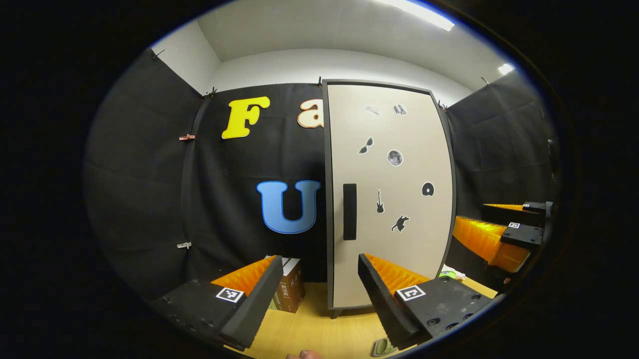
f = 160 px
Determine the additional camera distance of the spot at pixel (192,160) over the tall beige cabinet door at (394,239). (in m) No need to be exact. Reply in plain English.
Close to 0.37 metres.

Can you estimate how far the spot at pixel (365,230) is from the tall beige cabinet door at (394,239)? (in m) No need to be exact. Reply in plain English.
It comes to 0.09 metres.

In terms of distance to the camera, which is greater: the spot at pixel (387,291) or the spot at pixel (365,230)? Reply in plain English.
The spot at pixel (365,230) sits farther back.

